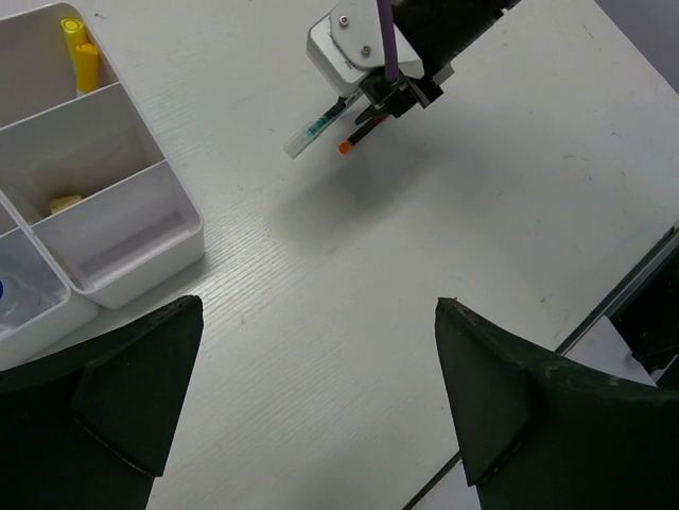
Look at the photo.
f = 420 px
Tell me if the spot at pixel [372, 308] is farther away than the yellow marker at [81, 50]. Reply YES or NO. YES
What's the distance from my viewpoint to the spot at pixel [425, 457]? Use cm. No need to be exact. 36 centimeters
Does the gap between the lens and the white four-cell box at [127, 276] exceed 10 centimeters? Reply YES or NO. YES
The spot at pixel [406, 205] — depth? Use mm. 421 millimeters
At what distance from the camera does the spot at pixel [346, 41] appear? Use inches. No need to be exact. 9 inches
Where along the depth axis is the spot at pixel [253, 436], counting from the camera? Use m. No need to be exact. 0.33 meters
